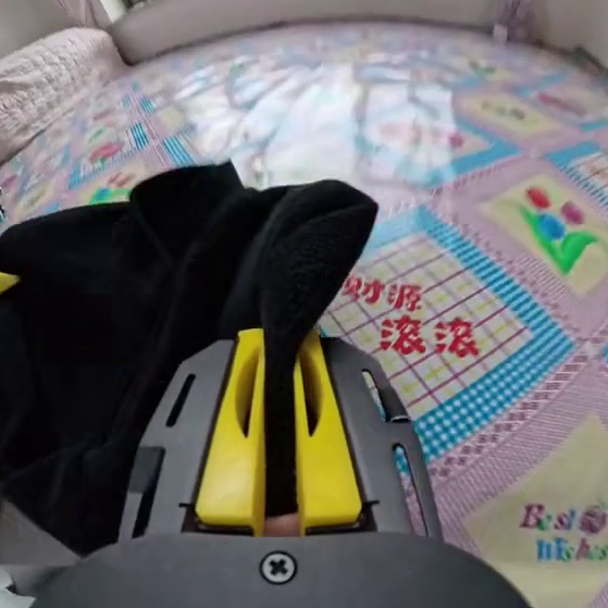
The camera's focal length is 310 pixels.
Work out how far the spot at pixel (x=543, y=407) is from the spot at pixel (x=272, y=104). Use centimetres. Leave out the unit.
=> 67.7
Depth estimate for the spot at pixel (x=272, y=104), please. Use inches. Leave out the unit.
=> 22.8
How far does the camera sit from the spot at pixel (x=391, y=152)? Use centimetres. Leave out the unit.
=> 41.8
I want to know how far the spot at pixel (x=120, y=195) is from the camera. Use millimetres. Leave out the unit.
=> 470
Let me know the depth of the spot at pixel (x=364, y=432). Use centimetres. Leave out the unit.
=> 7.5
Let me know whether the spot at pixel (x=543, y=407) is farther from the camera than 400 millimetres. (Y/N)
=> N.
